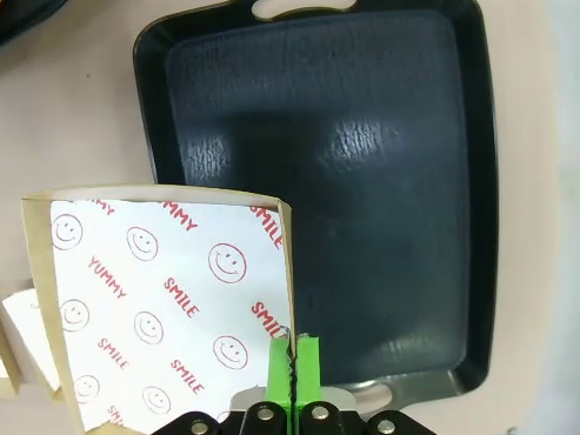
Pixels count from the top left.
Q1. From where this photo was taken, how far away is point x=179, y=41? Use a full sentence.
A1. The distance from the camera to point x=179, y=41 is 33.7 cm.

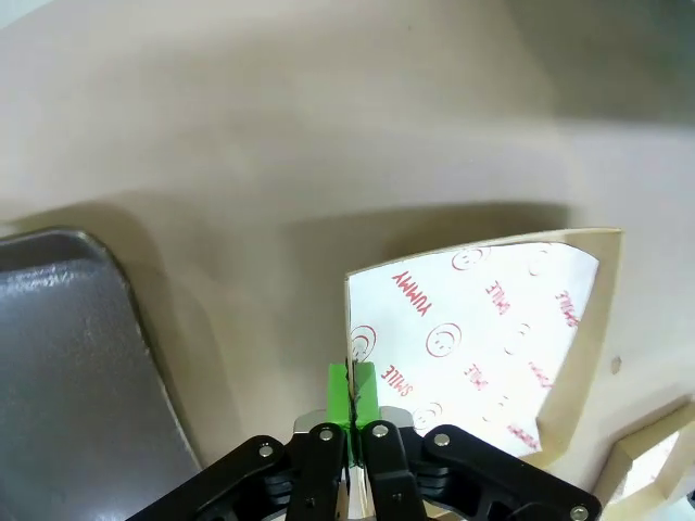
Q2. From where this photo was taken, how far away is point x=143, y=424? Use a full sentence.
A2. The distance from the camera to point x=143, y=424 is 18.0 cm.

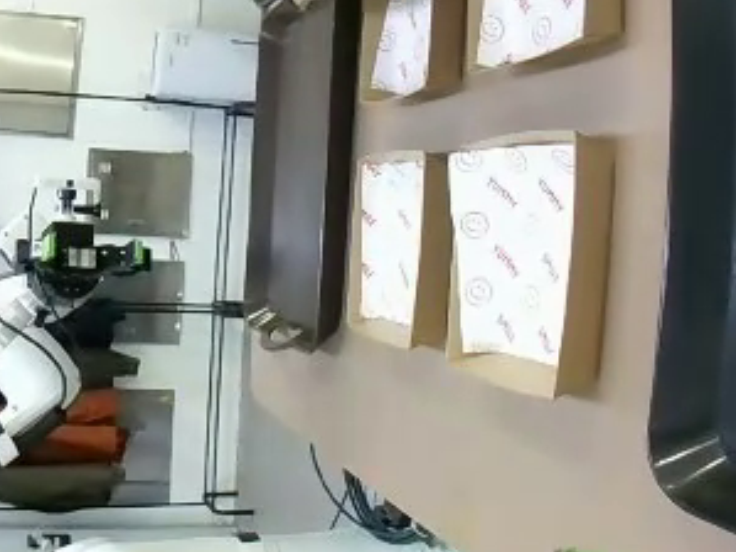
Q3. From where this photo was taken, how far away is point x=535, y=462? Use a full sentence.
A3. The distance from the camera to point x=535, y=462 is 53.7 cm.

